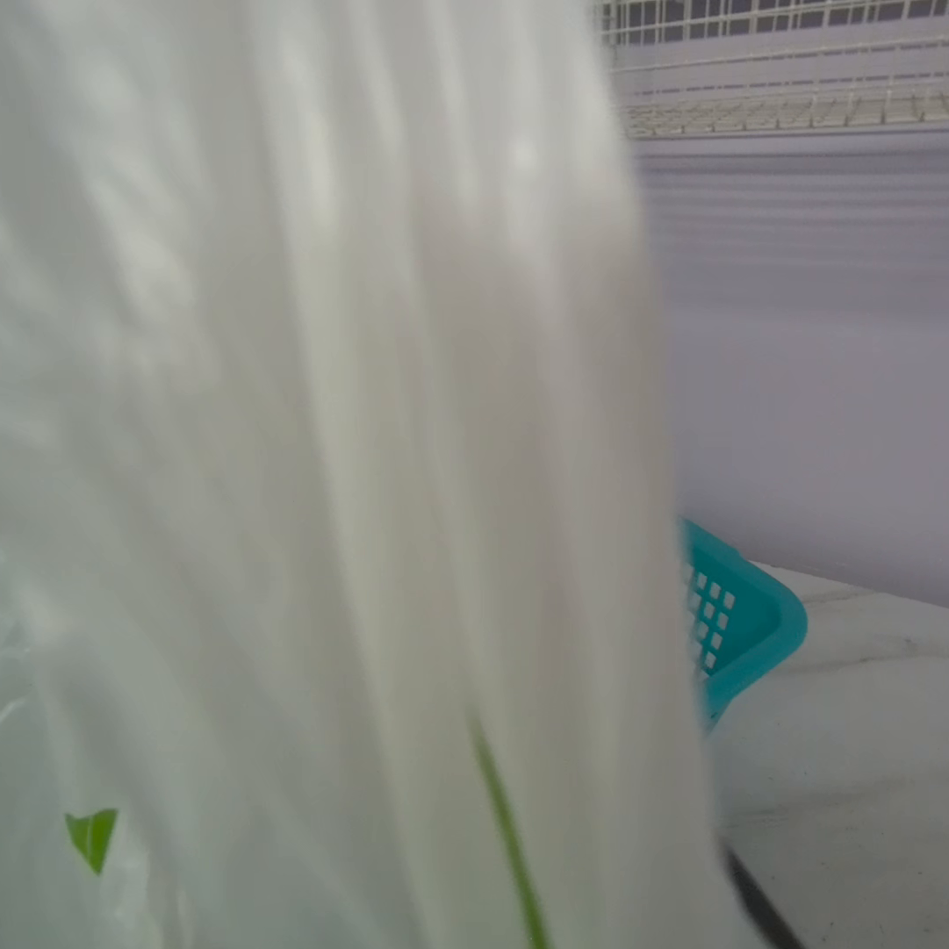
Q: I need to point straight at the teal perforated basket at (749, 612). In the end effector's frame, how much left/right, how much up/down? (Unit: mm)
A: It's 130 mm right and 112 mm down in the gripper's frame.
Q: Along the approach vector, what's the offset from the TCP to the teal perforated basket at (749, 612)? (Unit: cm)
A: Something like 21.2 cm.
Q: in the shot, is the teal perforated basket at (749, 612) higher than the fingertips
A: Yes.
